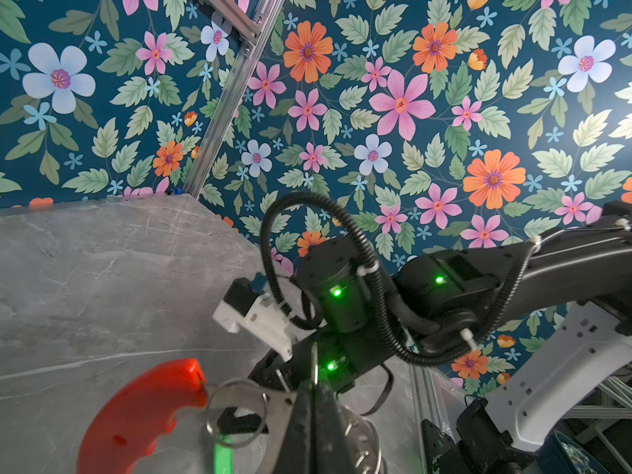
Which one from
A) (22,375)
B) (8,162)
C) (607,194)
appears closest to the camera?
(22,375)

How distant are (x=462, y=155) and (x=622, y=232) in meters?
0.403

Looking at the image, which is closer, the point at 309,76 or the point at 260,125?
the point at 309,76

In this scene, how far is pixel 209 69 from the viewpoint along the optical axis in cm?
60.3

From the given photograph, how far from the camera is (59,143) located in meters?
0.419

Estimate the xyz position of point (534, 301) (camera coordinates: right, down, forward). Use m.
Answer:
(0.187, 0.052, 0.230)

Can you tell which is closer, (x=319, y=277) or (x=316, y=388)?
(x=316, y=388)

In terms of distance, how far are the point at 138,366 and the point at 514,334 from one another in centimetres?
78.4

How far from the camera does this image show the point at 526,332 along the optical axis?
65.4 cm

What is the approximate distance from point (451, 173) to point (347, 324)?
0.531 m

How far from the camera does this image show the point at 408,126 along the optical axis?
624 mm

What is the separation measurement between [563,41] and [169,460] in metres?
0.876

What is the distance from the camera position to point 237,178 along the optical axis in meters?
0.749

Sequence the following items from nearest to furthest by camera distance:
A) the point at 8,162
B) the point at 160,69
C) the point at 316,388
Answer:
the point at 316,388, the point at 8,162, the point at 160,69

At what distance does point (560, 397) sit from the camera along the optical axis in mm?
323

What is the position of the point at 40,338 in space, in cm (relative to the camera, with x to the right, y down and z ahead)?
(-29.0, 10.0, 28.4)

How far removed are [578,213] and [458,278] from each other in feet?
1.848

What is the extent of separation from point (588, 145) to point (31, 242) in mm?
970

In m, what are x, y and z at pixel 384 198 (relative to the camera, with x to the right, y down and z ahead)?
(0.168, -0.089, 0.672)

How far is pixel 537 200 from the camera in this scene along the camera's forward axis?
1.948ft

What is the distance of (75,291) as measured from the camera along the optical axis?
1.126 feet

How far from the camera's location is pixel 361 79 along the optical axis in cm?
62.6

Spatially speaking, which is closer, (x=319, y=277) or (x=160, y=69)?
(x=319, y=277)
